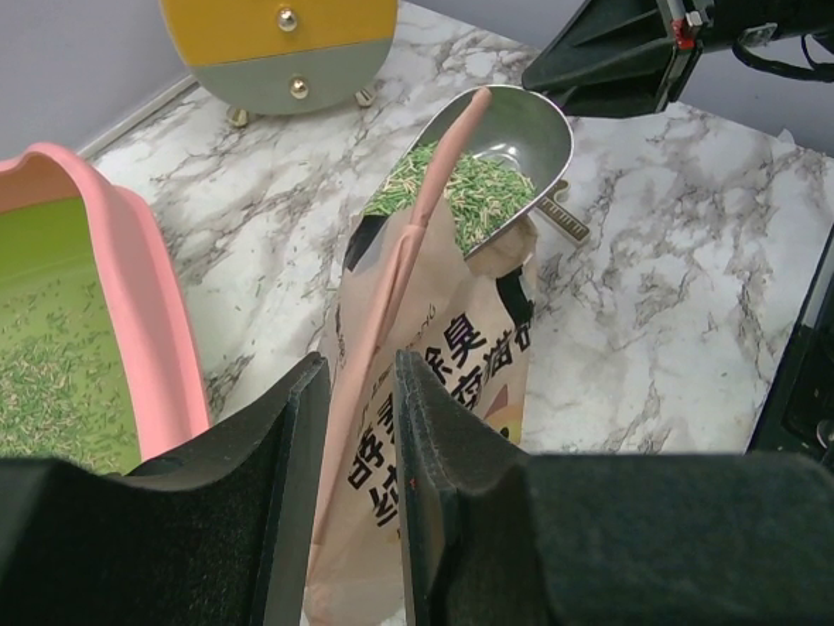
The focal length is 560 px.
How far is the grey metal scoop seen at <525, 132> from my fingertips?

22.8 centimetres.

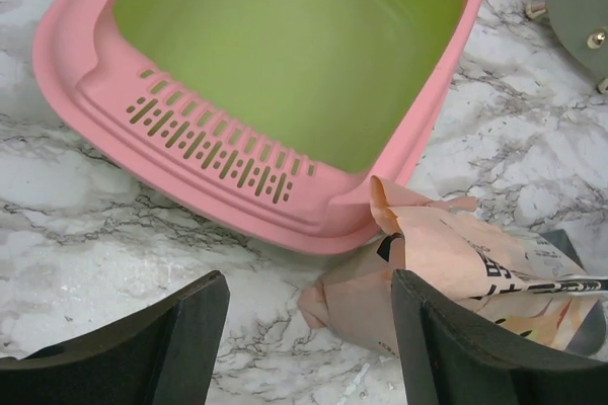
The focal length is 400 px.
How far is the litter box seen at <255, 99> from my fingertips?

28.1 centimetres.

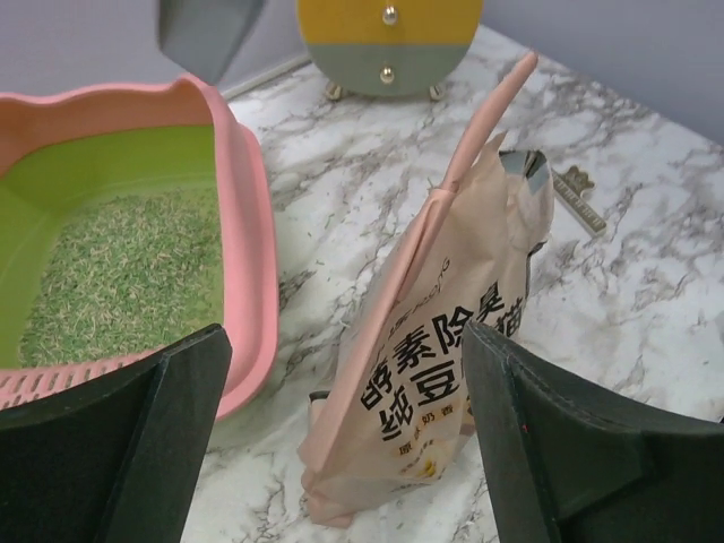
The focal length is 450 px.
How far is the beige pouch seen at <393, 421> from my fingertips?

9.9 centimetres.

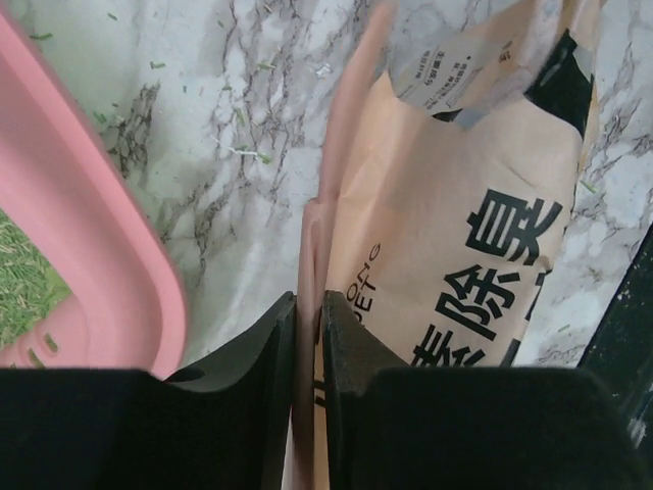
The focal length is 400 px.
How far is the printed litter pouch seen at <461, 296> from my fingertips?

5.4 centimetres.

